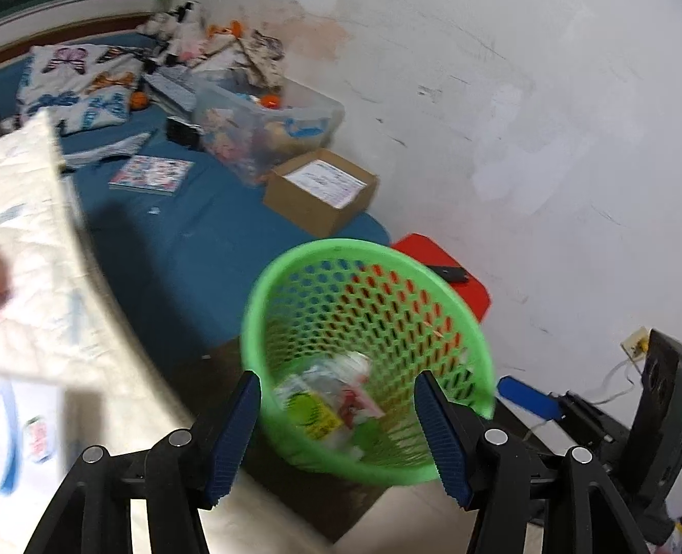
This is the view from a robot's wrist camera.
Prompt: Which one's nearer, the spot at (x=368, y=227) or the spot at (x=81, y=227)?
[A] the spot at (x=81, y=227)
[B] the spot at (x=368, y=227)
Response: A

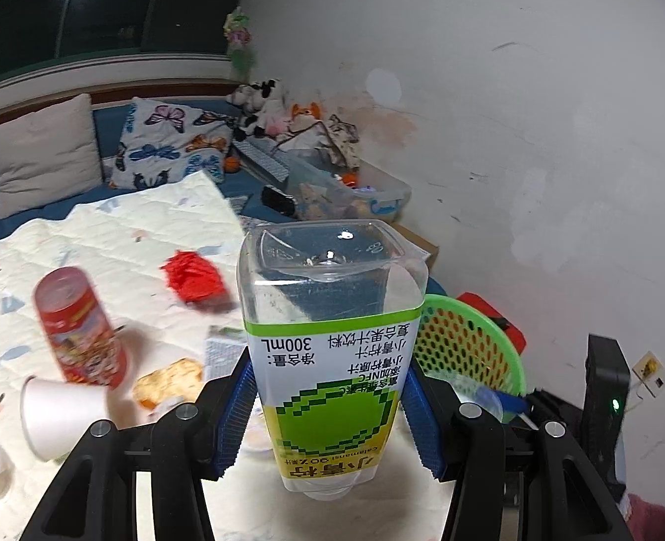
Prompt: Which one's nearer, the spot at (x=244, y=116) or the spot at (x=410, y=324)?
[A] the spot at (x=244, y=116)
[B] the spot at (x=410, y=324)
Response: B

